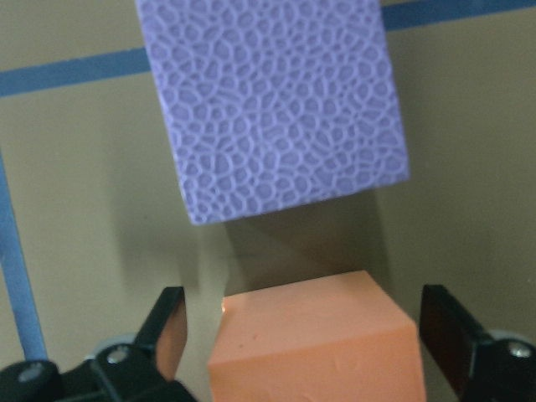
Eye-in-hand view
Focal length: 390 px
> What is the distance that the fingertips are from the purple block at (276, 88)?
Looks like 9.1 cm.
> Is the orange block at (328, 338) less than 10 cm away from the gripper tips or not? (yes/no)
yes
